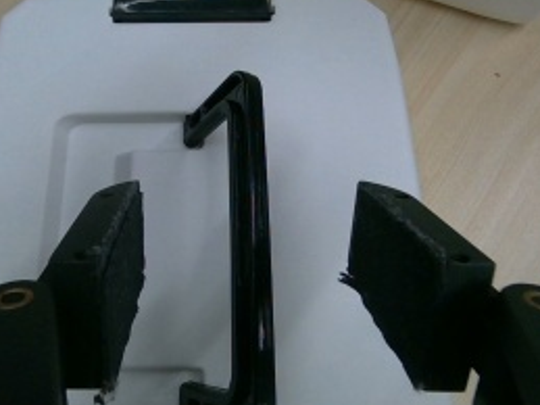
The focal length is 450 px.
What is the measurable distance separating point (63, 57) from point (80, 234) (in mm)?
132

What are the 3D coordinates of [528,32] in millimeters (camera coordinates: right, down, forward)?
(127, -85, 240)

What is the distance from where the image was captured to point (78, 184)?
0.554 feet

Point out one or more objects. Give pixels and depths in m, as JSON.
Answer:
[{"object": "lid", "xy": [26, 92], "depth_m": 0.173}]

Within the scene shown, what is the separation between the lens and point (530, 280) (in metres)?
0.203

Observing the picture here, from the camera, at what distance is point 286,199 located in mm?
173

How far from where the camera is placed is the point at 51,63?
17.7 cm

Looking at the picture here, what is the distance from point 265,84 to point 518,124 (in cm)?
12.3

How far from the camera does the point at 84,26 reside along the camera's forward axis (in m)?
0.183

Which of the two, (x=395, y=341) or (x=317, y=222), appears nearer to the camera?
(x=395, y=341)

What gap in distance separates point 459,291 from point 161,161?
126 millimetres

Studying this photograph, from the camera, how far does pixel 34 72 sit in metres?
0.175

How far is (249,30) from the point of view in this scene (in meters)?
0.191

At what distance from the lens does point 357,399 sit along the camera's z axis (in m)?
0.158

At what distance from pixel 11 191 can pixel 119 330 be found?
0.114m

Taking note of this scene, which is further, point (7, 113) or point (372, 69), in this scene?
point (372, 69)

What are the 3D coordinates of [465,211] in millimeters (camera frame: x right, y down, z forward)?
(84, 4, 209)

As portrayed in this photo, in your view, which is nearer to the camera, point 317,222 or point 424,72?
point 317,222
